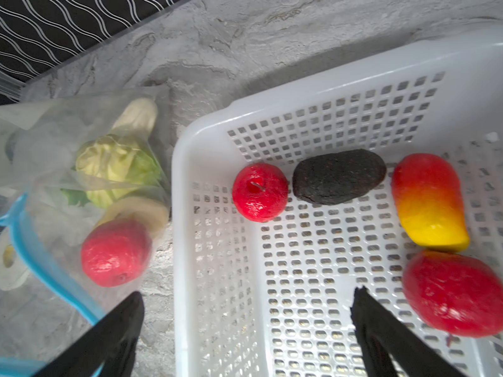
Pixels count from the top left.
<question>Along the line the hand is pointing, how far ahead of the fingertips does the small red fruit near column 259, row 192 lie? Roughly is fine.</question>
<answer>12 centimeters</answer>
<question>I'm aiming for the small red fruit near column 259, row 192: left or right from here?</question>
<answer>Right</answer>
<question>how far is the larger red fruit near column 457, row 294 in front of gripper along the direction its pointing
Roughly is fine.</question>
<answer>3 centimeters</answer>
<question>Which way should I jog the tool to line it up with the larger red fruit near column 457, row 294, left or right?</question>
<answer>Right</answer>
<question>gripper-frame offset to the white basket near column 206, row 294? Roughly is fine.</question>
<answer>Left by 3 centimeters, down by 8 centimeters, forward by 6 centimeters</answer>
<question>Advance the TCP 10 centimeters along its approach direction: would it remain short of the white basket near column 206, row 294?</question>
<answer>No</answer>
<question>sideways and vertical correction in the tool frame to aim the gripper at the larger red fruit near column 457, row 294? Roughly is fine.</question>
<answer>Right by 15 centimeters, down by 4 centimeters</answer>
